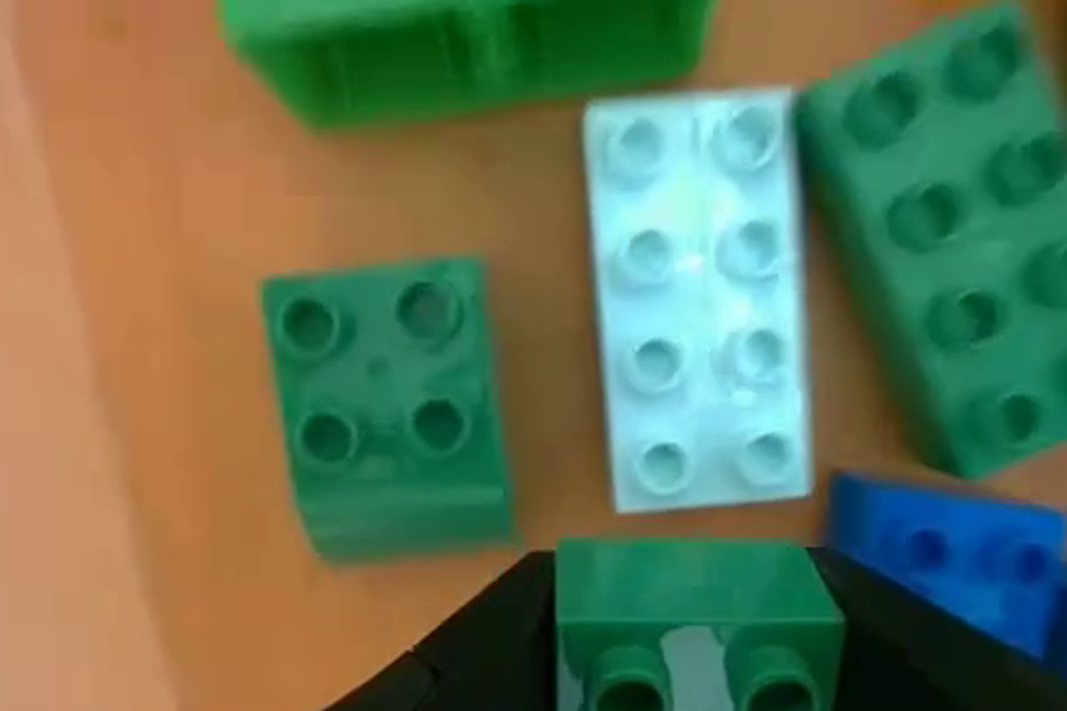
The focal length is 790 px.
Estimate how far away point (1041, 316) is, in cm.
11.5
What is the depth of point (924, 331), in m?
0.115
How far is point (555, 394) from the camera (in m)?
0.135
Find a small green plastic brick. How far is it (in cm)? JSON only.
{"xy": [941, 147], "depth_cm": 11.2}
